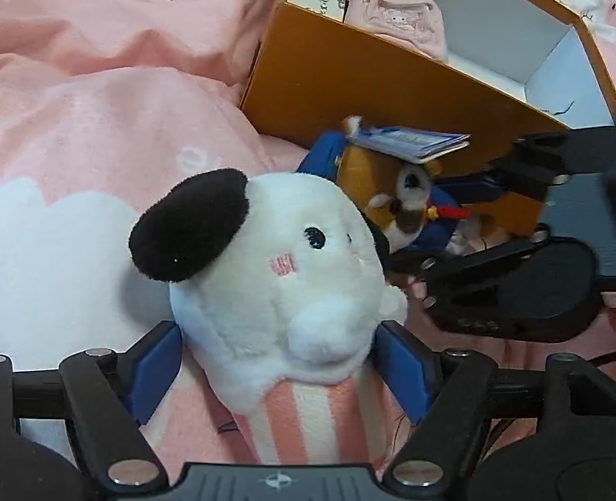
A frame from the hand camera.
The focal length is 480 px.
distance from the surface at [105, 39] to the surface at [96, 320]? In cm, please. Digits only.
20.9
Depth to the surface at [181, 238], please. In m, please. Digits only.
0.123
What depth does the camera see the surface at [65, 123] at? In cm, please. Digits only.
18.0
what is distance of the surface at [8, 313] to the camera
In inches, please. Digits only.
5.8
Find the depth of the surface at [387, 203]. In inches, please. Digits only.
9.9
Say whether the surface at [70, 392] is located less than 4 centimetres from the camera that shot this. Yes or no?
No
